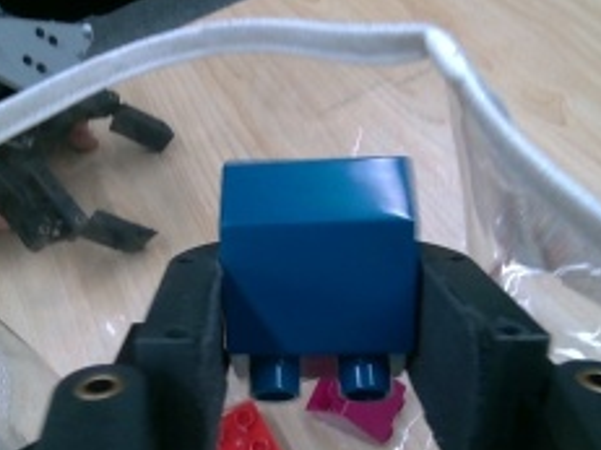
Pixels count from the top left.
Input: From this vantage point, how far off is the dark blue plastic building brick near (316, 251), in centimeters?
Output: 9.1 centimeters.
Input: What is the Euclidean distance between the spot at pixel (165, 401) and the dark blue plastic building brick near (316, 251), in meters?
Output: 0.034 meters.
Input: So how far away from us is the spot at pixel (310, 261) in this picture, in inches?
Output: 3.6 inches.
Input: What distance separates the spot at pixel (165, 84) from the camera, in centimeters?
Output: 43.7 centimeters.
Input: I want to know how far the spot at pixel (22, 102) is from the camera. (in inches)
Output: 7.1 inches.
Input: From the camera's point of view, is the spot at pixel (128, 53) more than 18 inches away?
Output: No.
